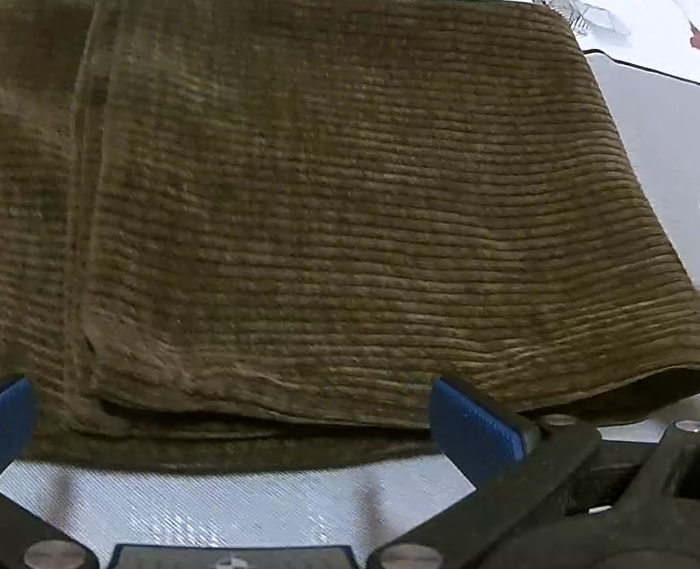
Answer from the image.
Report the depth value at the spot at (386,143).
0.287 m

How far is the spot at (139,72) from the olive corduroy pants at (172,196)?
0.068 m

